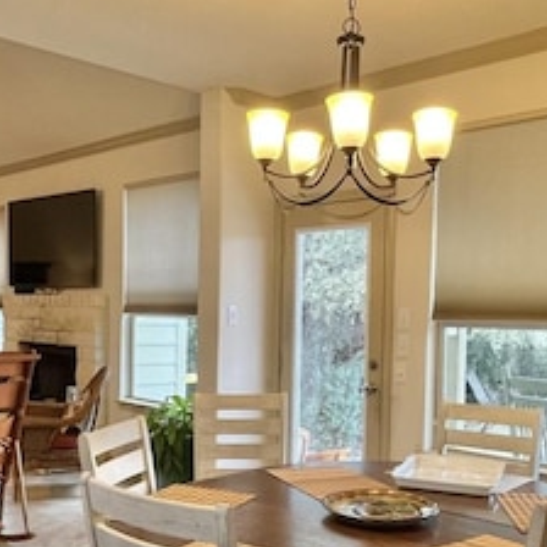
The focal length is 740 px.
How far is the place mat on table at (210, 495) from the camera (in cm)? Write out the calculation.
Endpoints: (157, 489), (250, 501)
Real span ≈ 28.6 cm
Apparent span = √((250 - 157)² + (501 - 489)²) = 94 px
Depth = focal length × real span / apparent span = 740 × 28.6 / 94 = 225.1 cm
